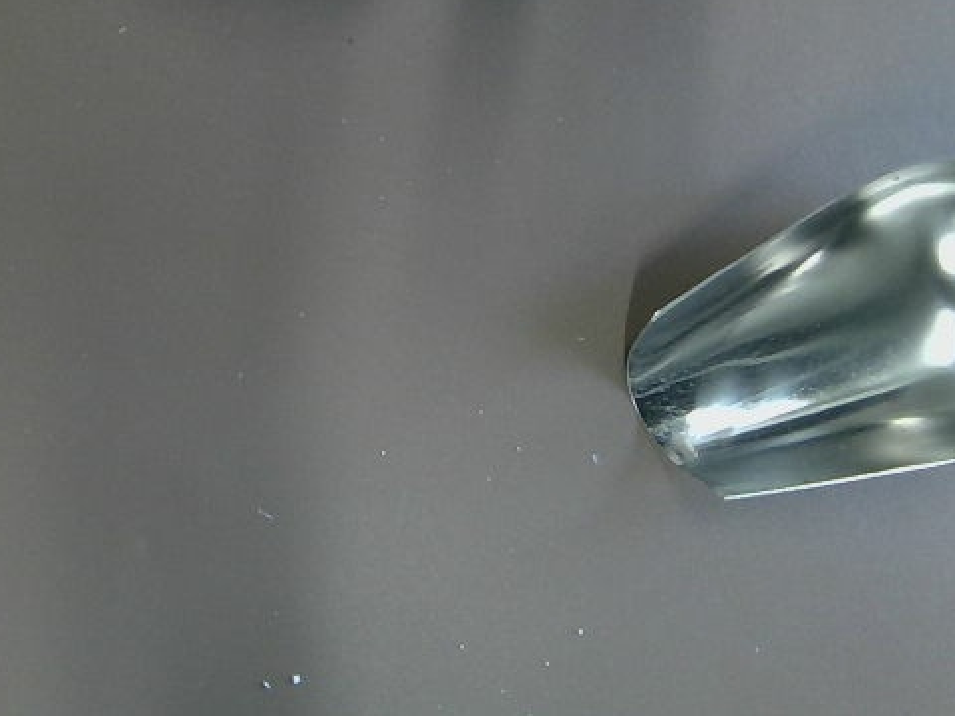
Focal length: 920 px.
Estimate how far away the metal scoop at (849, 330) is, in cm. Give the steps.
Actual span ~ 9.9 cm
Edge pixels: (828, 204), (875, 477)
Apparent span = sqrt((875 - 828)**2 + (477 - 204)**2) = 277 px
Depth = focal length * actual span / apparent span = 920 * 9.9 / 277 = 32.9 cm
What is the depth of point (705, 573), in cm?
33.6
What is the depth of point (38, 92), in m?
0.318
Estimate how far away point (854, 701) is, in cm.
34.1
